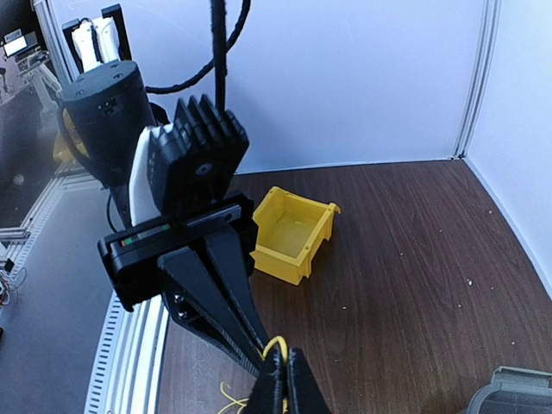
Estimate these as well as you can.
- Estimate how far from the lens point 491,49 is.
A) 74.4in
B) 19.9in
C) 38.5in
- B
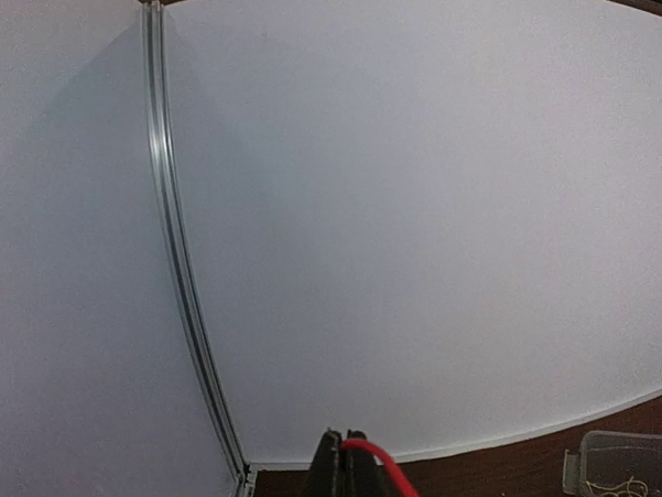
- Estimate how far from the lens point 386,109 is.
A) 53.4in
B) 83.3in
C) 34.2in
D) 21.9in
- D
